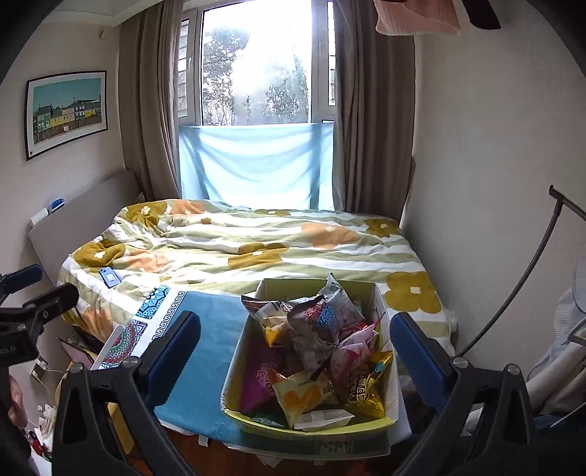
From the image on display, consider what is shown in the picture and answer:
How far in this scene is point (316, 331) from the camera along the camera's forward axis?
313mm

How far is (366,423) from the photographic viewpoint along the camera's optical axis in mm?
226

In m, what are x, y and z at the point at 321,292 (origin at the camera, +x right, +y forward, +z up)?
(0.056, 0.433, -0.083)

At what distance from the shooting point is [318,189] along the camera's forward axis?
165.2 centimetres

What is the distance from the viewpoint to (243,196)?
1.677m

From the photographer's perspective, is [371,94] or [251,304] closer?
[251,304]

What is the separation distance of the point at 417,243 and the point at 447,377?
55.81 inches

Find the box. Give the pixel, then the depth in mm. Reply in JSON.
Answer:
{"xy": [234, 370], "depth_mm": 299}

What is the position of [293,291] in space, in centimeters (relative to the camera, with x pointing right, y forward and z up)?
(0.1, 47.8, -8.9)

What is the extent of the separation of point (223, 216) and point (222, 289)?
2.075 ft

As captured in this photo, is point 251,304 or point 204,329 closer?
point 251,304

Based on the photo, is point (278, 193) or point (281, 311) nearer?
point (281, 311)

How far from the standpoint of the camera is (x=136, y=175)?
1405 mm

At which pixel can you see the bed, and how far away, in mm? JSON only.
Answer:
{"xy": [256, 242], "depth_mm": 1123}

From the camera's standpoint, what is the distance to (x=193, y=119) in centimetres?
137.9

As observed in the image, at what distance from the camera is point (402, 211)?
147.8cm

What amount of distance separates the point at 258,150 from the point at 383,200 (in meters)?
0.969

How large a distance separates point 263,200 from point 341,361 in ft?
4.973

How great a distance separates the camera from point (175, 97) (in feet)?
3.808
